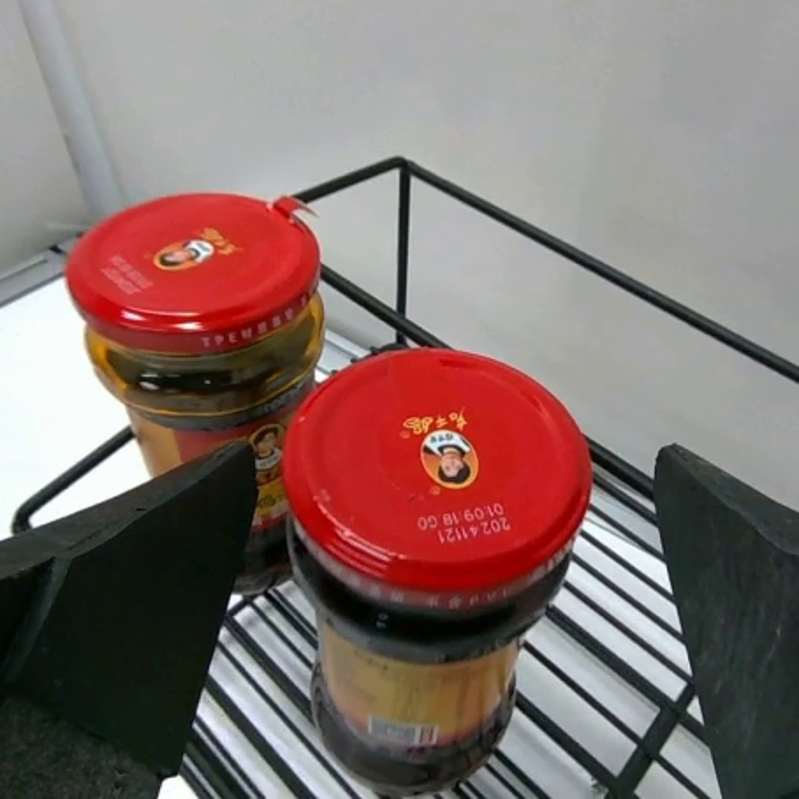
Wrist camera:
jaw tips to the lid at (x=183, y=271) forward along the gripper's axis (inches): 2
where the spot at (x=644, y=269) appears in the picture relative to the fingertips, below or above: above
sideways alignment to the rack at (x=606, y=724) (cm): right 7
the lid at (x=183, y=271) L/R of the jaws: left
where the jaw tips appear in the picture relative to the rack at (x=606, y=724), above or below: above
